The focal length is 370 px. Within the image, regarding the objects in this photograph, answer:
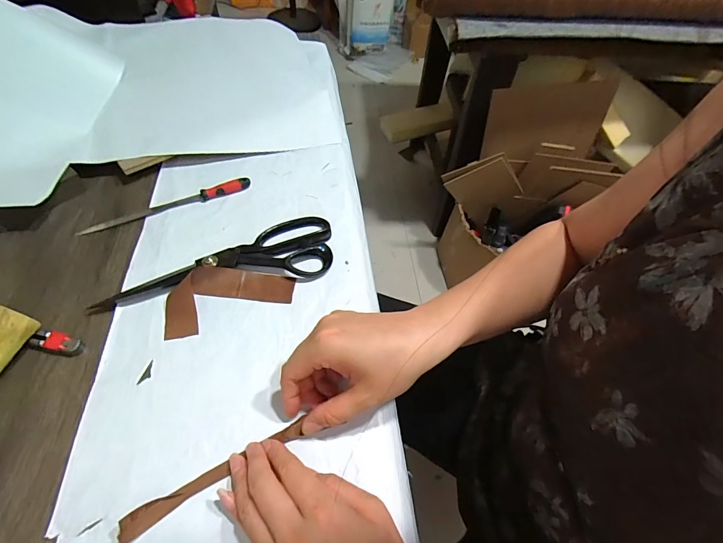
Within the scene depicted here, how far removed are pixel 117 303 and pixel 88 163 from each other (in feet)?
0.67

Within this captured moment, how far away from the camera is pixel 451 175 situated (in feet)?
3.43

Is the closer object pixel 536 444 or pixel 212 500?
pixel 212 500

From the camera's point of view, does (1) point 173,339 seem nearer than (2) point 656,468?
No

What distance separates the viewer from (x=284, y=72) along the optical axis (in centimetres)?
60.2

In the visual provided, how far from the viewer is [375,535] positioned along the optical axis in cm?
23.4

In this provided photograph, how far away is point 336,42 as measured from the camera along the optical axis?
2.39 metres

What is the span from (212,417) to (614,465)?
0.948 ft

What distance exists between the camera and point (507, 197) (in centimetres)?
106.1

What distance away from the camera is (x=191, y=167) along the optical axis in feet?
1.59

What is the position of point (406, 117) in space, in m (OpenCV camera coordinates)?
(0.179, -0.613, 1.484)

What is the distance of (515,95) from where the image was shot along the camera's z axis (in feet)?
3.11

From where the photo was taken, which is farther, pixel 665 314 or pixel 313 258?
pixel 313 258

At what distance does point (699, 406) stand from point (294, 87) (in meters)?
0.60

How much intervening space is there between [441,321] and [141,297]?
0.29 m

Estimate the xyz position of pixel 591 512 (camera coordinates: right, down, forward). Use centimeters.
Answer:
(14.5, 15.1, 23.5)

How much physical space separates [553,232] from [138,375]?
0.42 meters

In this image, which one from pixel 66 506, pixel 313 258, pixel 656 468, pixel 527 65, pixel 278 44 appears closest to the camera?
pixel 656 468

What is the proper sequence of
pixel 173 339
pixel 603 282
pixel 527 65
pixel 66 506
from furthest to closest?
pixel 527 65, pixel 173 339, pixel 66 506, pixel 603 282

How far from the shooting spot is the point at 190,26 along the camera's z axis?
63.1 cm

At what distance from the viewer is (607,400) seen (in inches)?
9.02

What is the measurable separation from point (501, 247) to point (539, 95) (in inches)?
15.74

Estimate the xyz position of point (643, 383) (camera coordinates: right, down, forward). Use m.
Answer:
(0.161, 0.064, 0.212)
